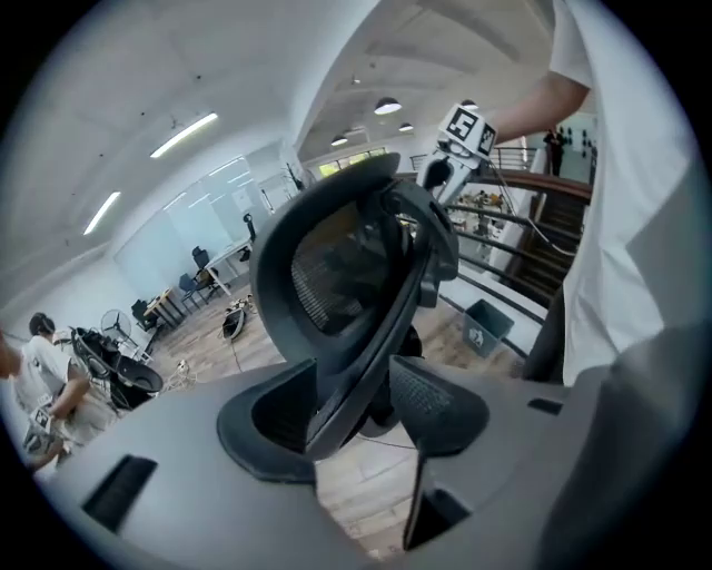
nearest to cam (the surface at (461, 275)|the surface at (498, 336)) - the surface at (498, 336)
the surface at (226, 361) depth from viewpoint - 1.58 m
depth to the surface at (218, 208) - 2.89 m
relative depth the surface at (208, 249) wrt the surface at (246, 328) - 1.13 m
